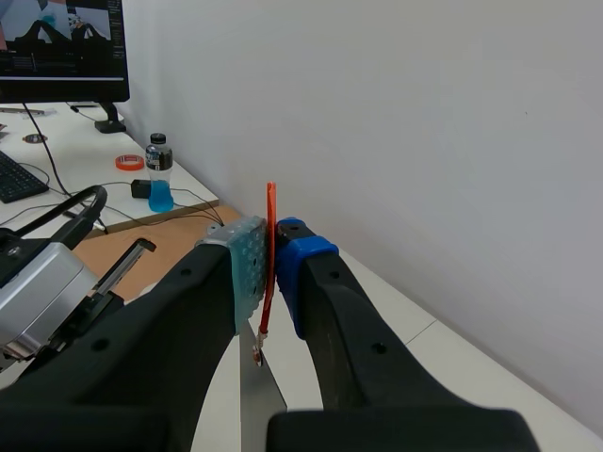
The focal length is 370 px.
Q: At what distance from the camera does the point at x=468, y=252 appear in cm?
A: 63.2 cm
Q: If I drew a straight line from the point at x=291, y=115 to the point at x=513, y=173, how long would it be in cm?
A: 49.5 cm
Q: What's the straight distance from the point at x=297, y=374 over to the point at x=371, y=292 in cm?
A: 20.5 cm
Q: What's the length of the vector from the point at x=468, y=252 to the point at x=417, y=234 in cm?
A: 10.0 cm
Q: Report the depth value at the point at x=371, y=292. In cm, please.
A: 60.5 cm
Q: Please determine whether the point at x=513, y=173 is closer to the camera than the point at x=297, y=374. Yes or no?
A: No
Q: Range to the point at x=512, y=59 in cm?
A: 50.7 cm
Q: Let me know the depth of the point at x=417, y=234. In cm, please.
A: 69.7 cm
